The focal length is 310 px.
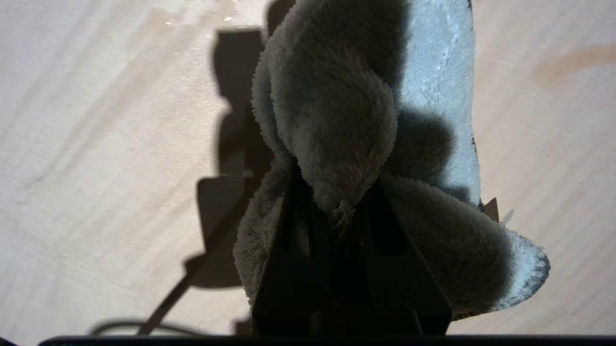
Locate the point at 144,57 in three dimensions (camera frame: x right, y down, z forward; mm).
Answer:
(-65, -46, 121)

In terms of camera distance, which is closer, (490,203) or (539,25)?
(539,25)

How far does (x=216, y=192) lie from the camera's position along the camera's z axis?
0.460ft

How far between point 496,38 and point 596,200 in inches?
3.76

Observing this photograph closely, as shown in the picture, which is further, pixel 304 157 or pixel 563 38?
pixel 563 38

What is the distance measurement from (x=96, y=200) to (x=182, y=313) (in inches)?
2.80

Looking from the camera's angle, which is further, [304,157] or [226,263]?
[226,263]

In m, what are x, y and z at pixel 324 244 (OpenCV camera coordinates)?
(0.004, 0.019, 0.083)

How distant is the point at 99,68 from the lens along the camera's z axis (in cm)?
12.2

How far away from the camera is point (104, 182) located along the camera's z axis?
0.14 m

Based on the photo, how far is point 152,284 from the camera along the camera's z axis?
0.15 m

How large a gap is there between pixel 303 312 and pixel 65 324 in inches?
6.48

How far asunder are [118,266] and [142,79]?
92 millimetres

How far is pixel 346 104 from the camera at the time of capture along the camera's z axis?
9.3cm

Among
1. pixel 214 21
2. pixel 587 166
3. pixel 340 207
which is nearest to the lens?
pixel 340 207

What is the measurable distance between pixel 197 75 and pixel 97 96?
4.2cm

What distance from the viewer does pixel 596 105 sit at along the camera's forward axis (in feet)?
0.43

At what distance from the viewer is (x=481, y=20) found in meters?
0.12

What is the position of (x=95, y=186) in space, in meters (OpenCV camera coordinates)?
(-0.095, 0.005, 0.137)

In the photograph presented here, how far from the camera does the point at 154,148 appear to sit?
0.436ft

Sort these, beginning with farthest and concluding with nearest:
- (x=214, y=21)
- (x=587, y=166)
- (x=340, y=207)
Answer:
(x=587, y=166) > (x=214, y=21) > (x=340, y=207)

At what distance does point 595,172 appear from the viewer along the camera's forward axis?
14.2 cm

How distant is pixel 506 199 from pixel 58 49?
0.20 meters
